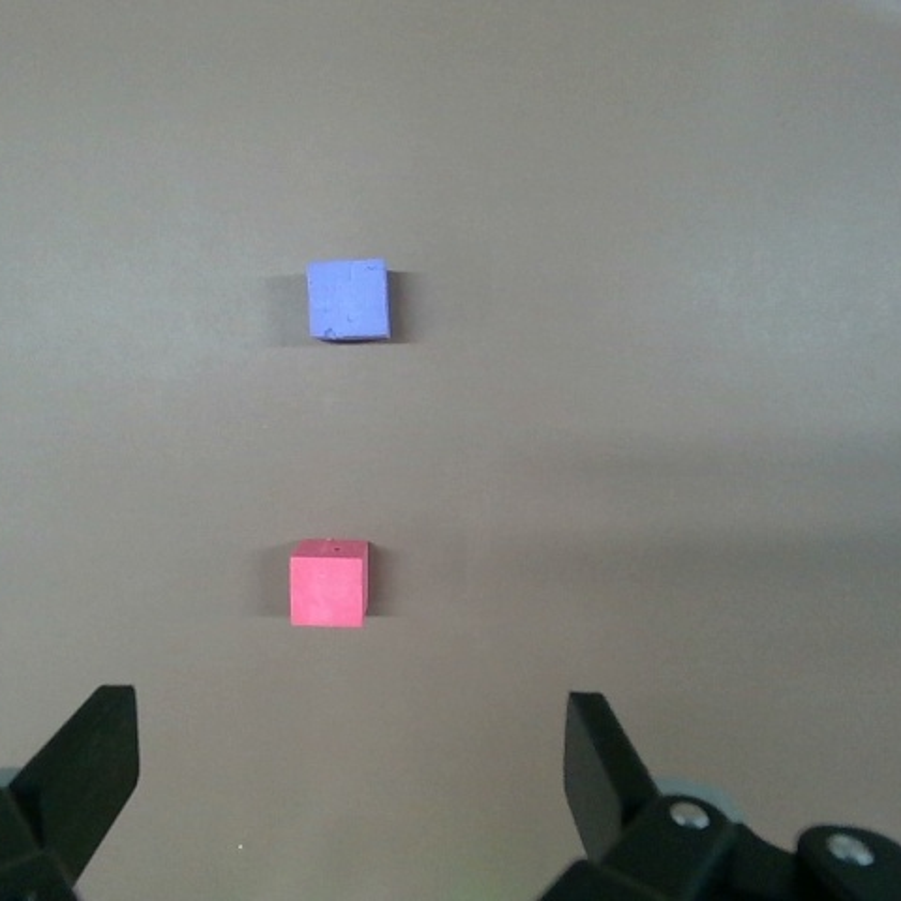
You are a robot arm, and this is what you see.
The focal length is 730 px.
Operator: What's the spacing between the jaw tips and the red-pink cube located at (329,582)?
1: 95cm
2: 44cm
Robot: 2: 44cm
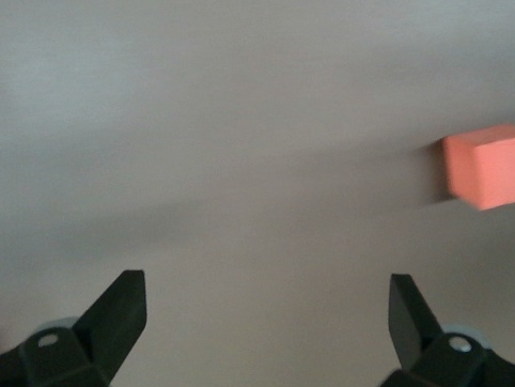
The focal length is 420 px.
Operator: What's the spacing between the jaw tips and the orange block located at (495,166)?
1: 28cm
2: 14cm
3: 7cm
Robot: 1: 28cm
